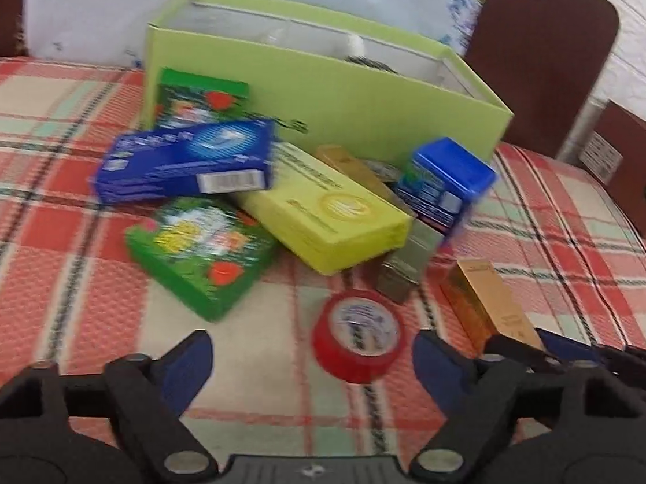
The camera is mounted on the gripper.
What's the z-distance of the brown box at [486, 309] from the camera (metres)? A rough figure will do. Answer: It's about 0.23 m away.
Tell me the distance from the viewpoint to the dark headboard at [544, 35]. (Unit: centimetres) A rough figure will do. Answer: The dark headboard at [544, 35] sits about 42 cm away.
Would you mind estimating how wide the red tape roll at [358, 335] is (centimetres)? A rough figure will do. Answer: Probably around 4 cm.
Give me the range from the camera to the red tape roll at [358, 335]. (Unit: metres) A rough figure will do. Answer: Its depth is about 0.20 m.
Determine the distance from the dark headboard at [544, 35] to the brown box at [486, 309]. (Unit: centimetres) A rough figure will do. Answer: Approximately 38 cm.
